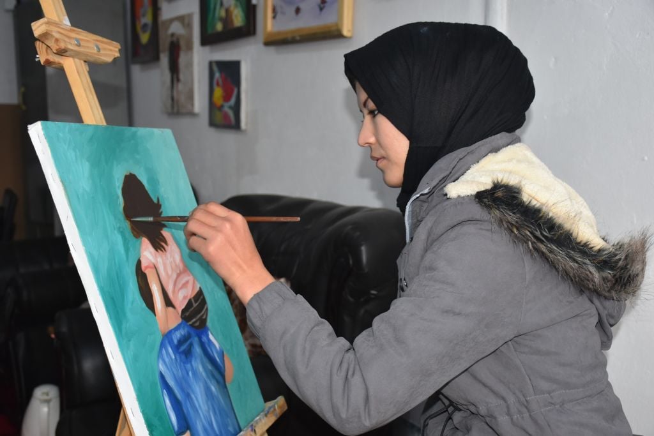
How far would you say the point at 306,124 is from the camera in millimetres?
2191

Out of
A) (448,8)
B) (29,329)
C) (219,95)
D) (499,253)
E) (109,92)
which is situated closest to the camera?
(499,253)

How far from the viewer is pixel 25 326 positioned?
2330 mm

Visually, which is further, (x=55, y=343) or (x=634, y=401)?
(x=55, y=343)

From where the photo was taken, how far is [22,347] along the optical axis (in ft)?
6.61

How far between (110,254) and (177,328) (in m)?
0.21

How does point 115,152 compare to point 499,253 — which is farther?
point 115,152

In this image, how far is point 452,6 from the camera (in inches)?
63.2

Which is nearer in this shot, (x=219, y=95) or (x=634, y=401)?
(x=634, y=401)

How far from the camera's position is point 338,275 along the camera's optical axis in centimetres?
155

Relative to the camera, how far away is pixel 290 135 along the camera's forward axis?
2.29 metres

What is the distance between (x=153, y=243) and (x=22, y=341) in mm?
1316

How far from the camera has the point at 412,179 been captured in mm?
969

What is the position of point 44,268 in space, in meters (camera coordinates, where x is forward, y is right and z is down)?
(2.65, -1.39, 0.25)

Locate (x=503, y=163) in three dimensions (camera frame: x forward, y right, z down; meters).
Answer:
(0.85, 0.28, -0.09)

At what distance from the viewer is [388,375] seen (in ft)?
2.32

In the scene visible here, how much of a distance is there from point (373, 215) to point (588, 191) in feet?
1.91

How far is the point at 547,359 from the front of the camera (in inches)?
32.5

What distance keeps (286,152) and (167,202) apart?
1.19 metres

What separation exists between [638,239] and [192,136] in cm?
246

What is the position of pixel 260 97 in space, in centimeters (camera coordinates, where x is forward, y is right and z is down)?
(243, -30, -54)

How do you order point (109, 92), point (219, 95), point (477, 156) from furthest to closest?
point (109, 92) → point (219, 95) → point (477, 156)

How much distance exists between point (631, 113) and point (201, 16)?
2142 millimetres
